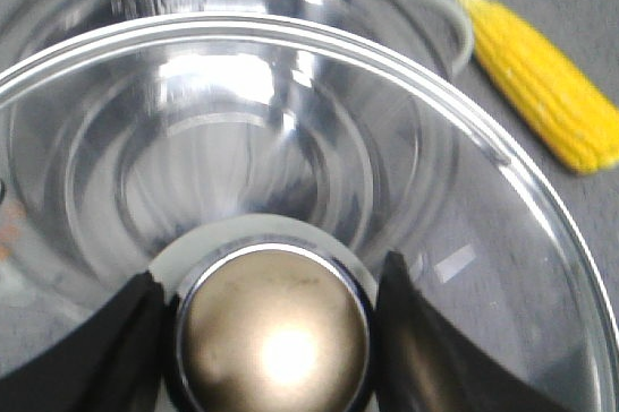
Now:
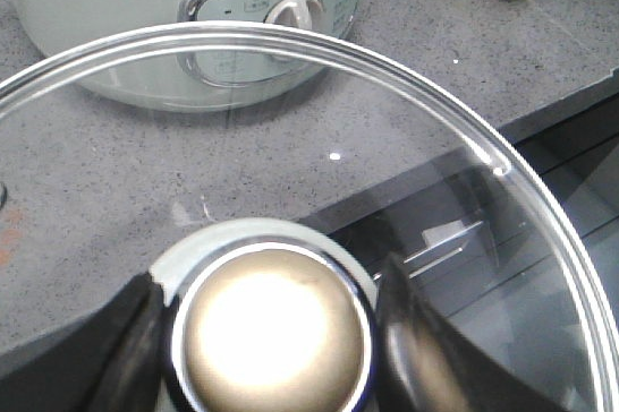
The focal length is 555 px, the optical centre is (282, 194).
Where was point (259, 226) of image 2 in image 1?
moved
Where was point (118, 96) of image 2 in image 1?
hidden
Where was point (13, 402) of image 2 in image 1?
on the gripper
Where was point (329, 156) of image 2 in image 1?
hidden
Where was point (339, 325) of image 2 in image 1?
moved
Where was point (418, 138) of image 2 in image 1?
hidden
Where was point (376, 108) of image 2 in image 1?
hidden
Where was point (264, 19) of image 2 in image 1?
hidden
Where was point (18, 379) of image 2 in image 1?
on the gripper
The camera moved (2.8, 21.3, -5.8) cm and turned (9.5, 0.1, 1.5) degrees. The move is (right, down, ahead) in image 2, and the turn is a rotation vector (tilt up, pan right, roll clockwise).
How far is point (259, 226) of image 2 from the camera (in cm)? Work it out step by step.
Match in image 1: it moved, so can't triangulate
Estimated depth ~ 12.4 cm
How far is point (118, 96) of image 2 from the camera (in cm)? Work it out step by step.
Match in image 1: hidden, so can't triangulate
Estimated depth ~ 36.7 cm
